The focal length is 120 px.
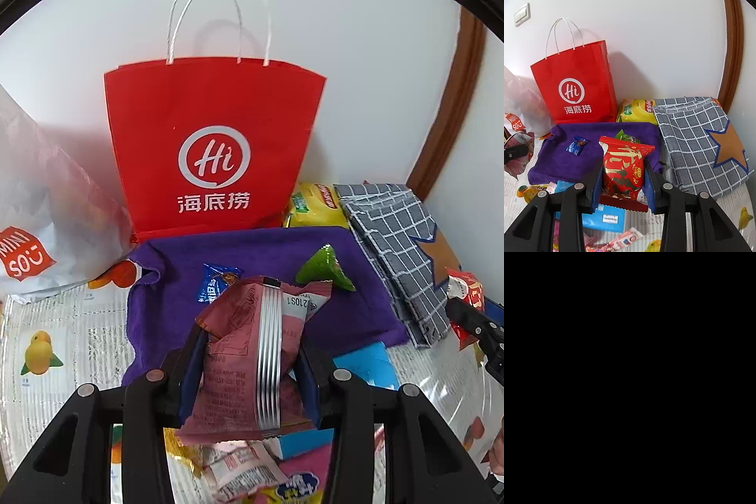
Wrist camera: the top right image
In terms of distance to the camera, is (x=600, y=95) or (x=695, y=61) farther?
(x=695, y=61)

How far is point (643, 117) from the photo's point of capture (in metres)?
0.397

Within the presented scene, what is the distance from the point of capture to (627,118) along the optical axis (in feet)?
1.300

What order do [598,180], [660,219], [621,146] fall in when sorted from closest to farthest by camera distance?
[598,180] < [621,146] < [660,219]

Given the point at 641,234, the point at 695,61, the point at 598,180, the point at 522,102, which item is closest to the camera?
the point at 598,180

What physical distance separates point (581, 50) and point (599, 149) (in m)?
0.272

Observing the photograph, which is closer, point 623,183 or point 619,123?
point 623,183

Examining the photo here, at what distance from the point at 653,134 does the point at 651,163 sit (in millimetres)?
94

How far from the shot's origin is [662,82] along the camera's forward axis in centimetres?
43.7

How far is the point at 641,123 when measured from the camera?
379mm

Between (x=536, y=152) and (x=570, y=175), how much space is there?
192 millimetres

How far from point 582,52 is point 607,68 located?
3.35 inches

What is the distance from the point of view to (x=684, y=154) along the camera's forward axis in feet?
0.914

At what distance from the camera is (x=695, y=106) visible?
1.261ft

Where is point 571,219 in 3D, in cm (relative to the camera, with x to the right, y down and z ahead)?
(-2.8, 4.6, 4.3)

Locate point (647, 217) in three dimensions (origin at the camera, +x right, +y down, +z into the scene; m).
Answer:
(0.040, 0.191, 0.209)

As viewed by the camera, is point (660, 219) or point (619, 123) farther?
point (619, 123)

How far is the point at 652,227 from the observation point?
7.51 inches

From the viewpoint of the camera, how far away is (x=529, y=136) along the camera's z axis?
0.463ft

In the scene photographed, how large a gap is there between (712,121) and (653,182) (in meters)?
0.372

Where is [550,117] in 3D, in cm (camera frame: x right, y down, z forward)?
(-30.2, -3.4, 40.7)

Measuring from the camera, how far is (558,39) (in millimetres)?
302

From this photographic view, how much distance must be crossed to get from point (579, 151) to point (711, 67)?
1.874 feet
